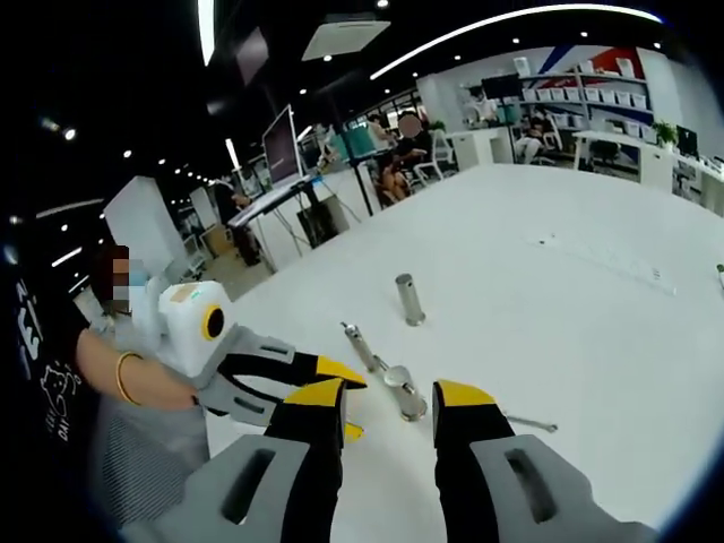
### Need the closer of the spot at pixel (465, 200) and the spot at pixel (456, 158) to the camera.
The spot at pixel (465, 200)

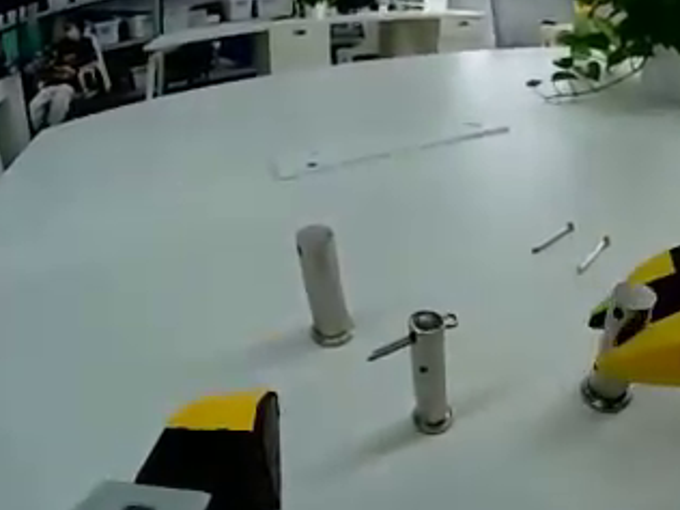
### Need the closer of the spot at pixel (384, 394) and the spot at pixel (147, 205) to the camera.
The spot at pixel (384, 394)

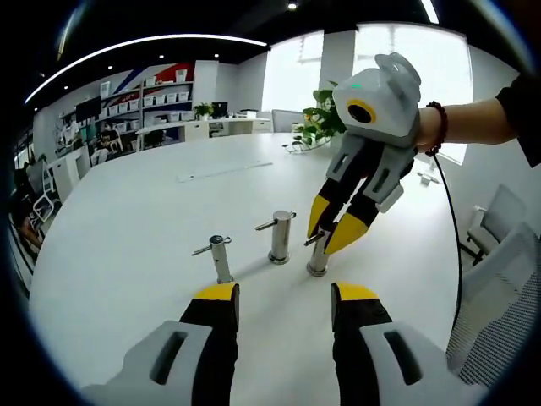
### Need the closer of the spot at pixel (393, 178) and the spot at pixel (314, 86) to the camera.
The spot at pixel (393, 178)

